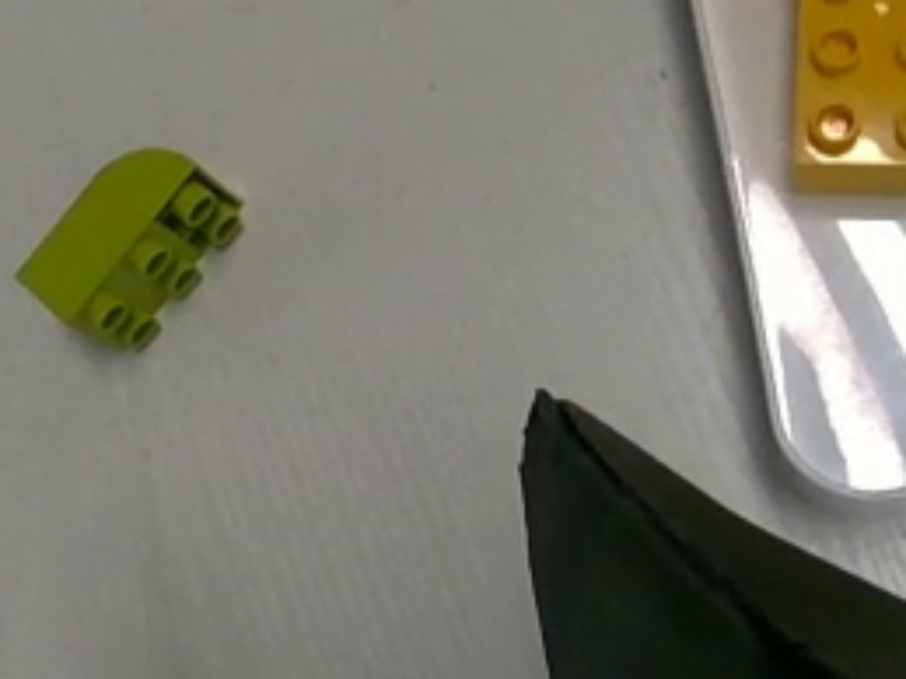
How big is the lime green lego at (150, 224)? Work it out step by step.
Actual size ≈ 4.5 cm
Endpoints: (72, 323), (194, 170)
Size in pixels = √((194 − 72)² + (323 − 170)²) = 196 px
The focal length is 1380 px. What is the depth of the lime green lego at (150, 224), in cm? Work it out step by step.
Distance from the camera = focal length × actual size ÷ size in pixels = 1380 × 4.5 ÷ 196 = 31.7 cm
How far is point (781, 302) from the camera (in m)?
0.288
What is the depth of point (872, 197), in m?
0.286
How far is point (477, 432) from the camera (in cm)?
30.5
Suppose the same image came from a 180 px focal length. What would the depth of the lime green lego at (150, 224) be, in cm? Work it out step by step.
Distance from the camera = focal length × actual size ÷ size in pixels = 180 × 4.5 ÷ 196 = 4.1 cm
